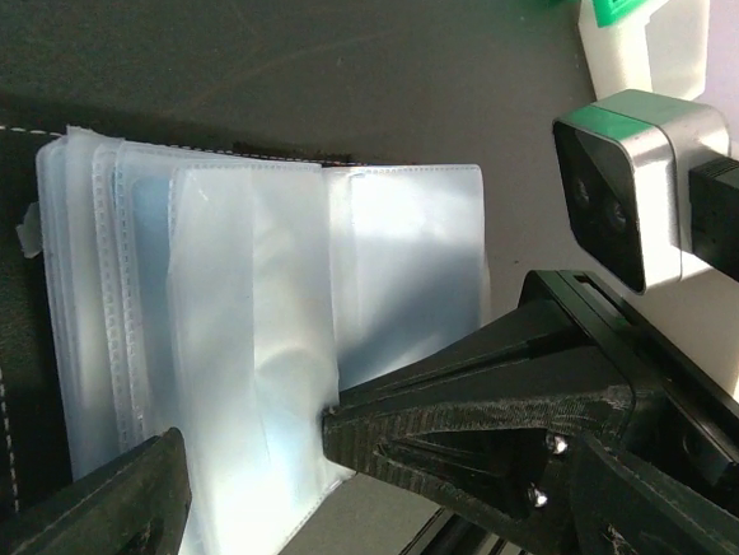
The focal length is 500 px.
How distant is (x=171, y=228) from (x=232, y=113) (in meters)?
0.049

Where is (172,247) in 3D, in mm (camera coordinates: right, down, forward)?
(-36, -5, 91)

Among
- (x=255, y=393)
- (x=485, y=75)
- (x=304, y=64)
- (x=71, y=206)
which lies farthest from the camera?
(x=485, y=75)

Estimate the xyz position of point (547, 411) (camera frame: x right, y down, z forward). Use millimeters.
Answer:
(45, 34, 124)

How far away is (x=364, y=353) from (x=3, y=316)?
0.094m

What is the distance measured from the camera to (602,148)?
115mm

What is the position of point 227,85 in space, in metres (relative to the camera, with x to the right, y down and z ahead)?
(-0.036, -0.048, 0.126)

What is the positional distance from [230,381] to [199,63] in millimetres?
75

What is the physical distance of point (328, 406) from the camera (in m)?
0.139

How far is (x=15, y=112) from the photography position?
0.295 feet

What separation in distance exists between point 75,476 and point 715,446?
0.440 ft

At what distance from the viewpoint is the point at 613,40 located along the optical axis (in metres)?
0.349

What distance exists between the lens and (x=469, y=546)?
0.240 meters

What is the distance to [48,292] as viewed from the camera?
89 millimetres

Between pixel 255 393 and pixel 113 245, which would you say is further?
pixel 255 393

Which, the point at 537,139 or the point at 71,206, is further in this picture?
the point at 537,139

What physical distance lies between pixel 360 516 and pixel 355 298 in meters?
0.080

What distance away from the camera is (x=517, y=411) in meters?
0.125

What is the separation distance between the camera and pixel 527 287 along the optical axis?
0.597ft

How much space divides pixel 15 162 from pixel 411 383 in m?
0.106

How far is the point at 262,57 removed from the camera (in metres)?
0.135

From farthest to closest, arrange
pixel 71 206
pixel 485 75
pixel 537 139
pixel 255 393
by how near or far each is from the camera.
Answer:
pixel 537 139 > pixel 485 75 > pixel 255 393 > pixel 71 206

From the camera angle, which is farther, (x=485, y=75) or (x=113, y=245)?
(x=485, y=75)
